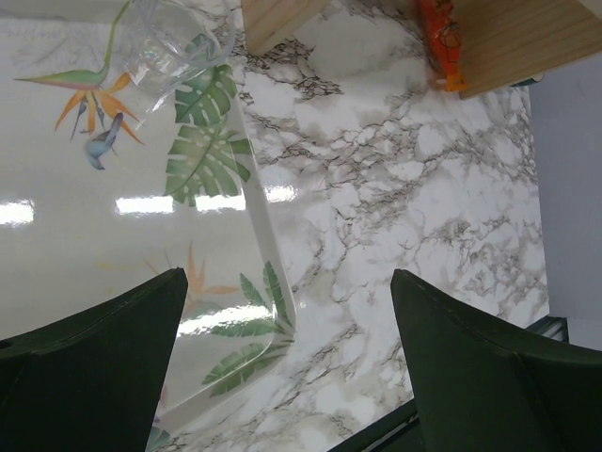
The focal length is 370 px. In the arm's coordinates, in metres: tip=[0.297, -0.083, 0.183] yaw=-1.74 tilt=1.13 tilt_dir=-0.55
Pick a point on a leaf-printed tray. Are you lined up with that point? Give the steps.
Leaf-printed tray: at (119, 193)
Where the gripper would land if lowered vertically: (161, 275)
Offset right in the image ≈ -0.033 m
Offset up in the image ≈ 0.058 m
Image right, in the arm's axes = (cos(yaw), sin(yaw)) = (cos(-1.74), sin(-1.74)) = (-0.168, -0.986)
Image up, in the arm's axes = (-sin(yaw), cos(yaw)) = (0.986, -0.168)
Move = offset right × image right + offset up × image up = -0.033 × (-0.168, -0.986) + 0.058 × (0.986, -0.168) = (0.063, 0.023) m
Target = tip + move = (0.297, -0.083) + (0.063, 0.023) = (0.360, -0.060) m
Distance to move = √(0.063² + 0.023²) = 0.067 m
Lined up (within 0.02 m)? 0.067 ≥ 0.02, so no
